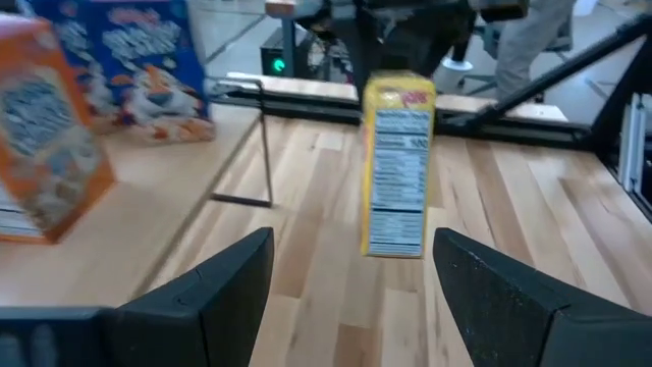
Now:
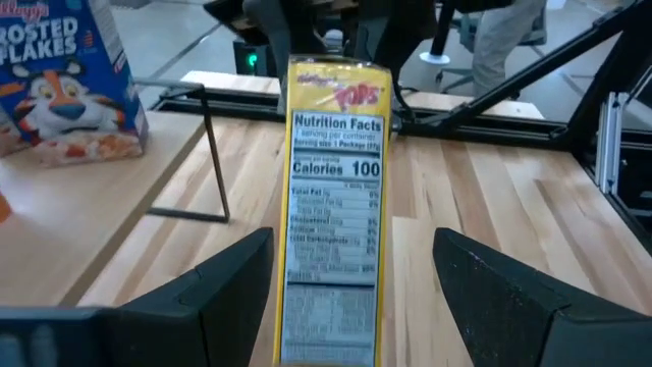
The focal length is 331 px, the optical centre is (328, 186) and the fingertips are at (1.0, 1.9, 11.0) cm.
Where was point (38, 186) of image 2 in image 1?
[132, 161]
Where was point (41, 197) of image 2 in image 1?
[135, 171]
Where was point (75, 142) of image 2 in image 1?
[161, 125]
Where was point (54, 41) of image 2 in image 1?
[160, 42]
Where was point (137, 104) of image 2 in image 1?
[208, 95]
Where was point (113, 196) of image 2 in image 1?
[191, 173]
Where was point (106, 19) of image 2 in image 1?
[195, 26]
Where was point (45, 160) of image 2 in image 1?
[136, 140]
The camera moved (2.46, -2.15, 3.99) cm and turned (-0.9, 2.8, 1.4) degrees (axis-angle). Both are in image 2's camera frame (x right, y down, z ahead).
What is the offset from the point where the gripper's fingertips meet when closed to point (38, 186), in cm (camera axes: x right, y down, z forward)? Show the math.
Same point in image 1: (132, 161)
Lens distortion: small
Corrected for the turn = (132, 161) rotated by (0.9, -2.8, -1.4) degrees = (109, 160)
Disparity in x = 109 − 38 = 71 px
Pixels from centre = 109 − 328 = -219 px
Depth = (focal length × move right − pixels from centre × move ahead) ÷ disparity = (331 × 2.46 − (-219) × 3.99) ÷ 71 = (814.26 − (-873.81)) ÷ 71 = 1688.07 ÷ 71 = 23.8 cm
Right of the camera ≈ -21.1 cm
Down from the camera ≈ 0.0 cm
Offset = (right, down, depth) − fingertips = (-21.1, 0.0, 23.8) − (1.0, 1.9, 11.0) = (-22.1, -1.9, 12.8) cm
Would the fingertips close on that exact spot? no
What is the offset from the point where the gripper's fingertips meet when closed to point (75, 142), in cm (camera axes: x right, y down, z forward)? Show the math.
Same point in image 1: (161, 125)
Lens distortion: small
Corrected for the turn = (161, 125) rotated by (0.9, -2.8, -1.4) degrees = (138, 122)
Disparity in x = 138 − 75 = 63 px
Pixels from centre = 138 − 328 = -190 px
Depth = (focal length × move right − pixels from centre × move ahead) ÷ disparity = (331 × 2.46 − (-190) × 3.99) ÷ 63 = (814.26 − (-758.1)) ÷ 63 = 1572.36 ÷ 63 = 25.0 cm
Right of the camera ≈ -19.3 cm
Down from the camera ≈ -3.3 cm
Offset = (right, down, depth) − fingertips = (-19.3, -3.3, 25.0) − (1.0, 1.9, 11.0) = (-20.3, -5.2, 14.0) cm
Would the fingertips close on that exact spot? no
